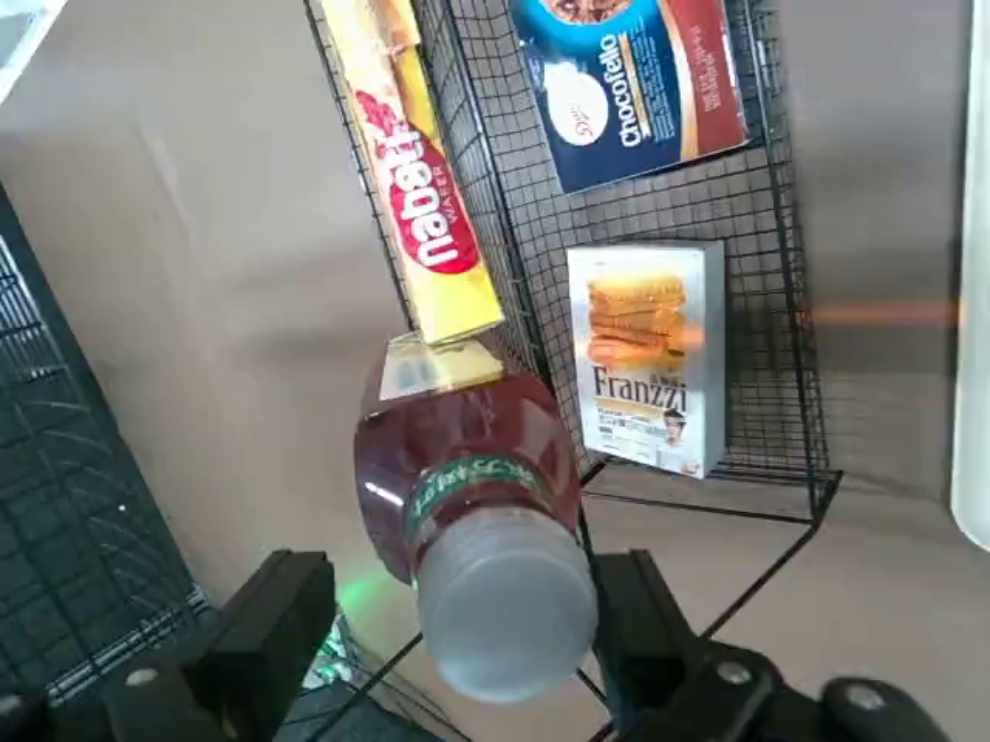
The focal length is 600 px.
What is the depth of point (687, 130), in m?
0.320
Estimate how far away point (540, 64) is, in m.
0.360
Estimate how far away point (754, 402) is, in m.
0.418
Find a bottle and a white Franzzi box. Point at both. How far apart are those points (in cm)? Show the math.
Bottle: pixel (475, 575), depth ≈ 11.9 cm
White Franzzi box: pixel (647, 300), depth ≈ 38.6 cm
Offset in the image plane ≈ 13.4 cm
Depth offset = 38.6 - 11.9 = 26.7 cm
Straight-line distance = √(offset in the image plane² + depth offset²) = √(13.4² + 26.7²) = 29.9 cm
